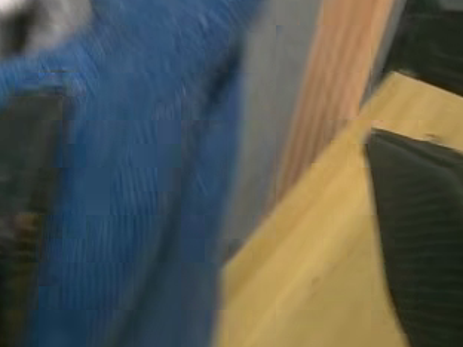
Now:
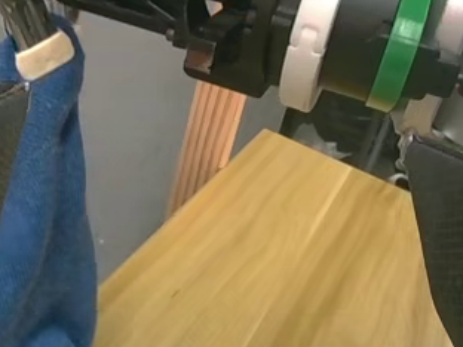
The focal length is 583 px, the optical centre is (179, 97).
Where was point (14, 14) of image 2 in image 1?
moved
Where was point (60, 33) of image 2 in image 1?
moved
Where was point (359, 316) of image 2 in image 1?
out of view
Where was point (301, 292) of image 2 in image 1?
out of view
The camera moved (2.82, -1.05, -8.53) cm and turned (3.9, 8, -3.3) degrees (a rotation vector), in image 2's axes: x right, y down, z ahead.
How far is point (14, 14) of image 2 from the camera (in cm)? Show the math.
In image 1: it moved, so can't triangulate
Depth by eye ≈ 17.1 cm
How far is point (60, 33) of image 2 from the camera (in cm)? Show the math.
In image 1: it moved, so can't triangulate
Depth by eye ≈ 17.7 cm
